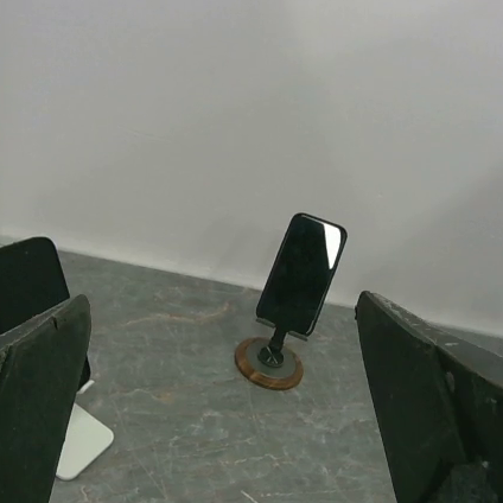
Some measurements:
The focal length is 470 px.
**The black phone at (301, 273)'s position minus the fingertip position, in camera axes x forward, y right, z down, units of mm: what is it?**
(435, 94, 13)

